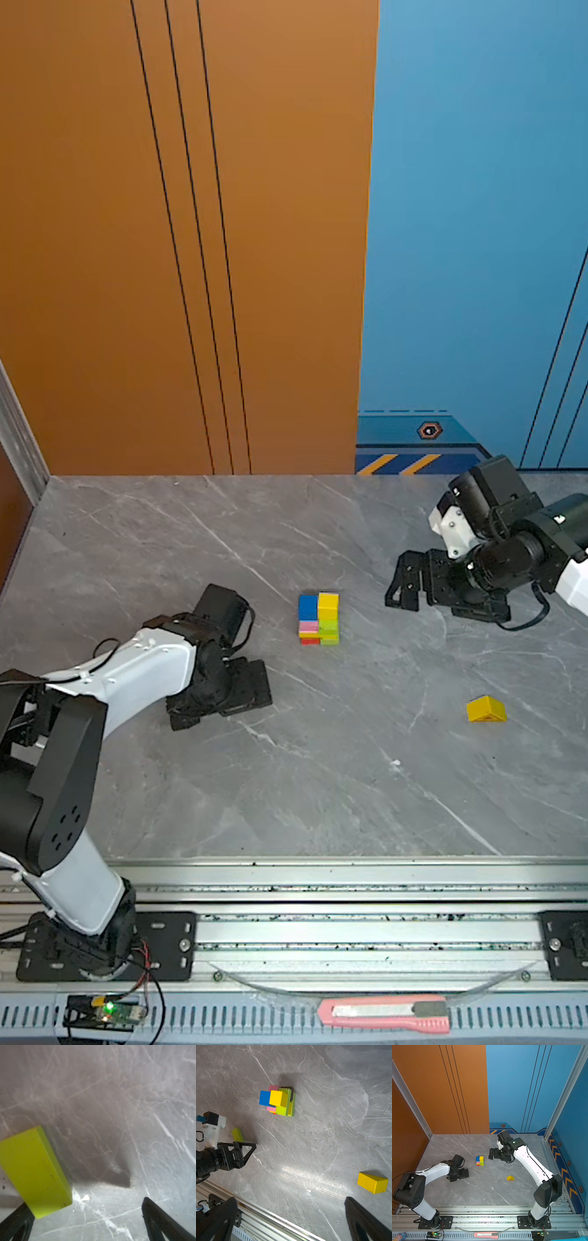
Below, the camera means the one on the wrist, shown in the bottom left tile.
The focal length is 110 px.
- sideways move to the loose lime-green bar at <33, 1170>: left: 36 millimetres
